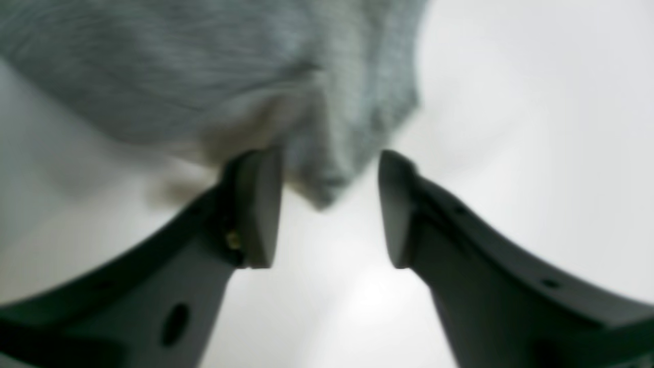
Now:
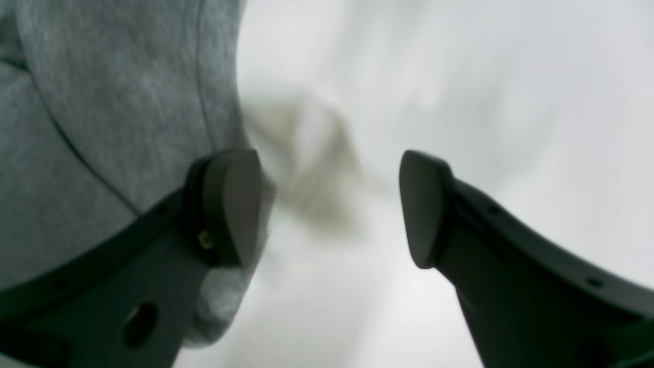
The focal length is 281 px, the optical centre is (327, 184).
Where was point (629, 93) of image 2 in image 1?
[629, 134]
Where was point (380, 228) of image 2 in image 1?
[458, 164]
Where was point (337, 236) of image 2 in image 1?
[428, 158]
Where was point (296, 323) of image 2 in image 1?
[372, 219]
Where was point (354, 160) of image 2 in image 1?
[461, 101]
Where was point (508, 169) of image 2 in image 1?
[550, 155]
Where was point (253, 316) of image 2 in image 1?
[341, 201]
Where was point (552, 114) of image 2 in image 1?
[586, 128]
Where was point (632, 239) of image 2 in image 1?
[597, 238]
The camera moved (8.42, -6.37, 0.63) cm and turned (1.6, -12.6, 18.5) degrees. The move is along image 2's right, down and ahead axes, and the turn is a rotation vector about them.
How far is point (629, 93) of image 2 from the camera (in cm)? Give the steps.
Same point in image 1: (629, 134)
Lens distortion: small
Without the rotation = (629, 134) rotated by (-1.6, 12.6, -18.5) degrees = (754, -7)
Disparity in x = 754 - 629 = 125 px
Pixels from centre = 754 - 327 = 427 px
Depth = (focal length * move right - pixels from centre * move ahead) / disparity = (281 * 8.42 - 427 * 0.63) / 125 = (2366.02 - 269.01) / 125 = 2097.01 / 125 = 16.8 cm
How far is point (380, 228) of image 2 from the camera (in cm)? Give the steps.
Same point in image 1: (458, 164)
Lens distortion: small
Without the rotation = (458, 164) rotated by (-1.6, 12.6, -18.5) degrees = (527, 113)
Disparity in x = 527 - 380 = 147 px
Pixels from centre = 527 - 327 = 200 px
Depth = (focal length * move right - pixels from centre * move ahead) / disparity = (281 * 8.42 - 200 * 0.63) / 147 = (2366.02 - 126) / 147 = 2240.02 / 147 = 15.2 cm
